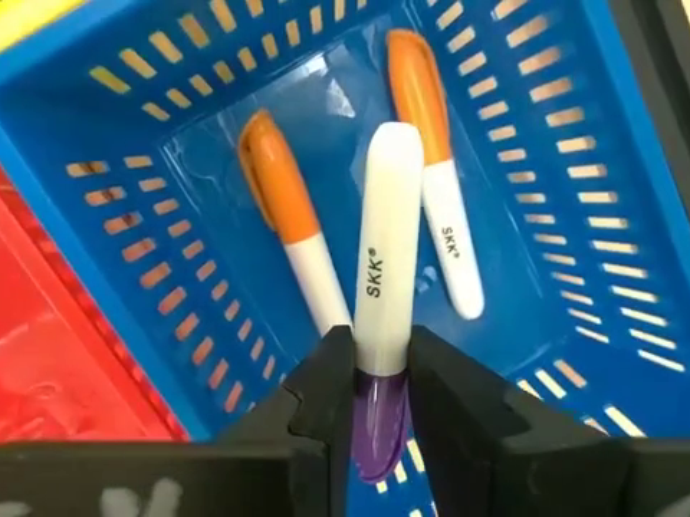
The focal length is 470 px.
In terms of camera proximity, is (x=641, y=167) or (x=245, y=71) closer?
(x=641, y=167)

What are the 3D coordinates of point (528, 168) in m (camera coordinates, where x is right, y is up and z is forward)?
(0.052, 0.025, 0.132)

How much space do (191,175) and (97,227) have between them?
4.8 cm

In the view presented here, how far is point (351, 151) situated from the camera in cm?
14.2

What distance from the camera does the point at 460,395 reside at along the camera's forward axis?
7.2 centimetres

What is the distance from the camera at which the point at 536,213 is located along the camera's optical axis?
14.0 cm

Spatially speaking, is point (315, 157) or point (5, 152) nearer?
point (5, 152)

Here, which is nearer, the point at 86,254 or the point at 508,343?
the point at 86,254

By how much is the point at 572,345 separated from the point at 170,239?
131 millimetres

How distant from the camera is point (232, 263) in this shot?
5.73 inches

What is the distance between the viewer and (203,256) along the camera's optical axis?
0.14 meters

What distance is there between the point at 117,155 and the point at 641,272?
13.2 cm

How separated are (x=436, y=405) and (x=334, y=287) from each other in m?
0.07

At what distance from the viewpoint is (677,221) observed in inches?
3.88

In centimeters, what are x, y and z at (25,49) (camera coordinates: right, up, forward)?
(-5.7, 3.7, 8.1)

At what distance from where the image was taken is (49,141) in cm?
9.3

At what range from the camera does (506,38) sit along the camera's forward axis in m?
0.11

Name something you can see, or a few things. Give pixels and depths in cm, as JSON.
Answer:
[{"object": "purple cap", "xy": [380, 422], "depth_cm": 10.1}]
